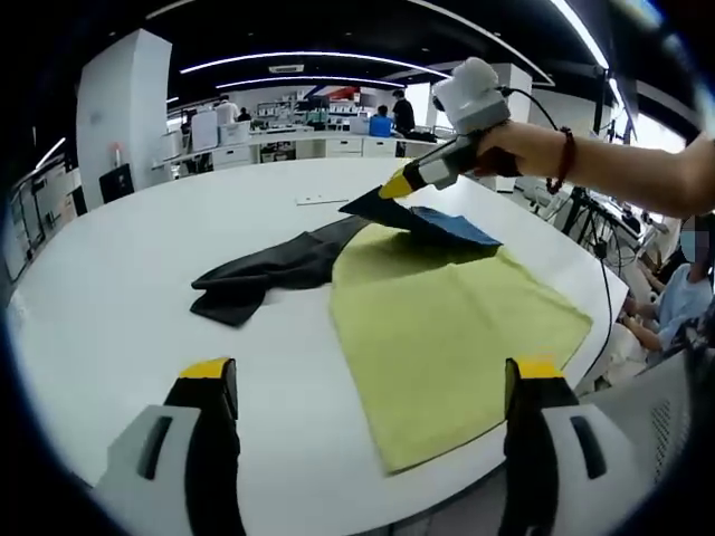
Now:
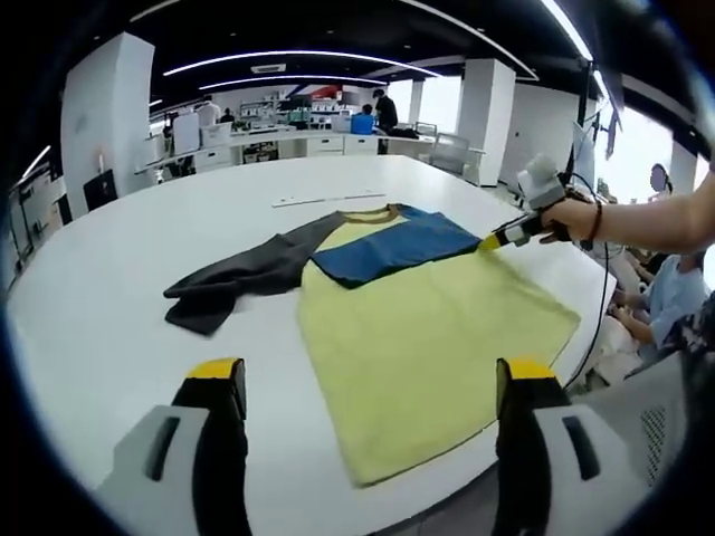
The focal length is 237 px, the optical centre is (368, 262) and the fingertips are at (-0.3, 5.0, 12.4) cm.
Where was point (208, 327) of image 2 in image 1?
[236, 319]
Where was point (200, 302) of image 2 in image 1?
[228, 294]
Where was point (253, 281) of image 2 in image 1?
[282, 276]
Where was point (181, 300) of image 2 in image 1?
[207, 292]
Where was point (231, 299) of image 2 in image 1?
[261, 292]
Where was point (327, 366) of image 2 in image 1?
[359, 359]
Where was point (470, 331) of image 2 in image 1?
[490, 330]
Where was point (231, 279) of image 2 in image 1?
[261, 273]
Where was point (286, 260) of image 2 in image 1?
[315, 256]
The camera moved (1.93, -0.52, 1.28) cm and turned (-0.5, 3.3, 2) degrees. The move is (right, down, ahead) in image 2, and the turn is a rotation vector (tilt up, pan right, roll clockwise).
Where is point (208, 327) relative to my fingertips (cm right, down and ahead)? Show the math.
In image 1: (236, 319)
Lens distortion: too large to triangulate
Estimated depth ≈ 21.6 cm
Right of the camera ≈ -18.2 cm
Down from the camera ≈ 7.4 cm
From the fingertips = (right, down, depth) - fingertips = (-18.2, 7.4, 21.6) - (-0.3, 5.0, 12.4) = (-17.9, 2.4, 9.2) cm
Would the fingertips close on that exact spot? no
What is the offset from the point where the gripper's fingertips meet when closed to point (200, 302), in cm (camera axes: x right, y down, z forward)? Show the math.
In image 1: (228, 294)
Lens distortion: too large to triangulate
Estimated depth ≈ 23.4 cm
Right of the camera ≈ -20.6 cm
Down from the camera ≈ 4.8 cm
From the fingertips = (right, down, depth) - fingertips = (-20.6, 4.8, 23.4) - (-0.3, 5.0, 12.4) = (-20.3, -0.2, 11.0) cm
Would the fingertips close on that exact spot? no
